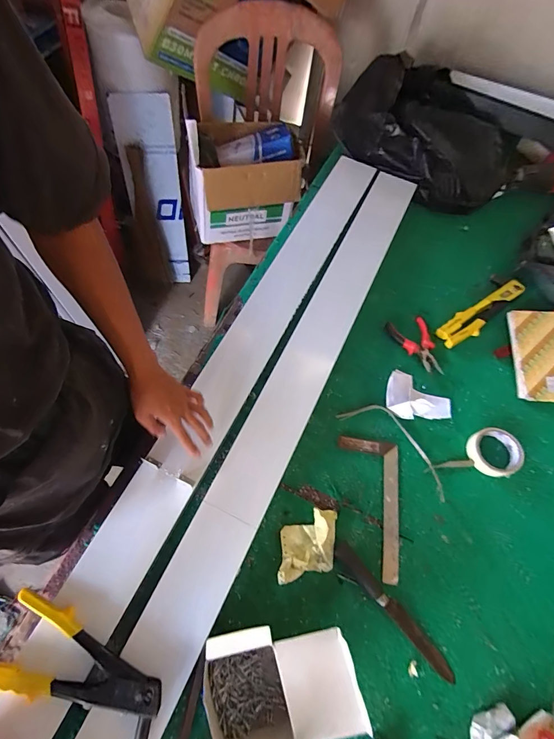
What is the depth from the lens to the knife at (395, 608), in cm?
56.5
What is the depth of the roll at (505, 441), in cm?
67.1
